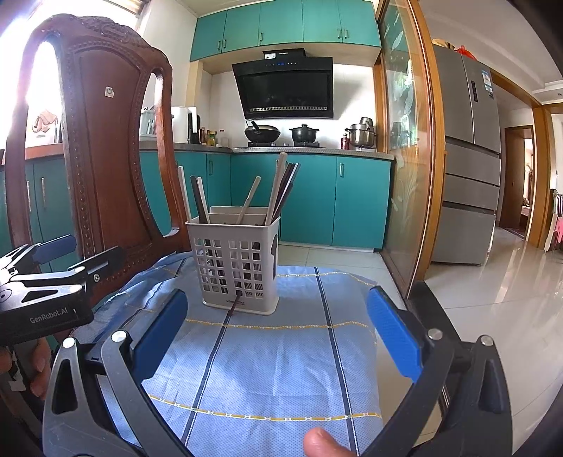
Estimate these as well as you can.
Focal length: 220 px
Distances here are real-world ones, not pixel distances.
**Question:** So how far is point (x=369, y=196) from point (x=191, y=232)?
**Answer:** 148.1 cm

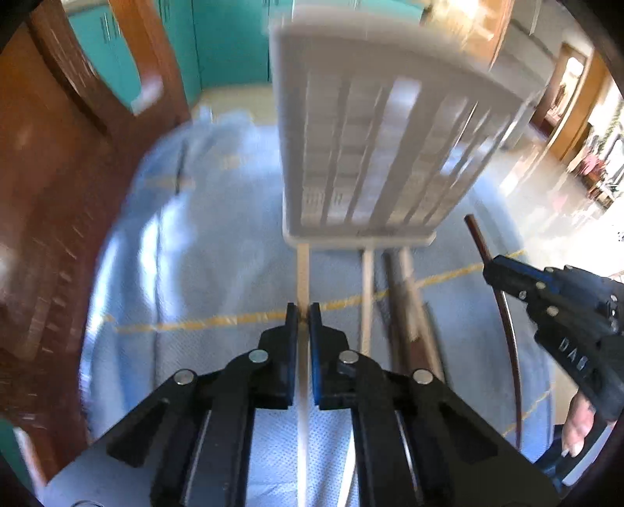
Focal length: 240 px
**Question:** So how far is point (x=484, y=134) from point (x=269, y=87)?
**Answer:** 149.2 cm

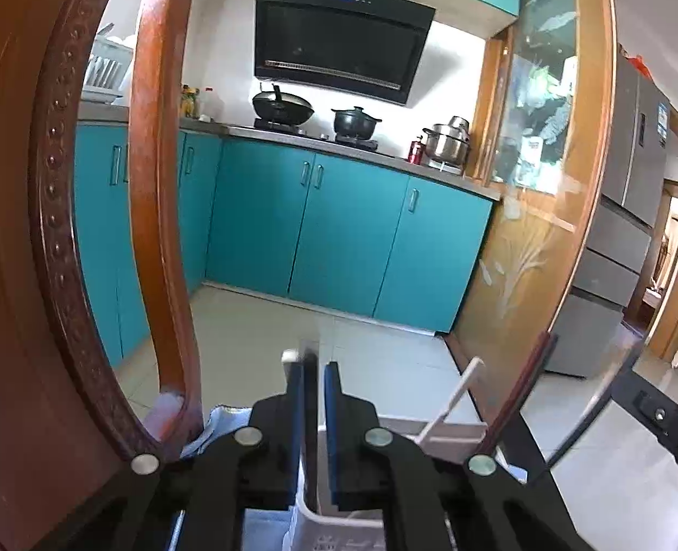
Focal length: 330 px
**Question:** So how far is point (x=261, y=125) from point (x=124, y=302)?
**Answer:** 108.6 cm

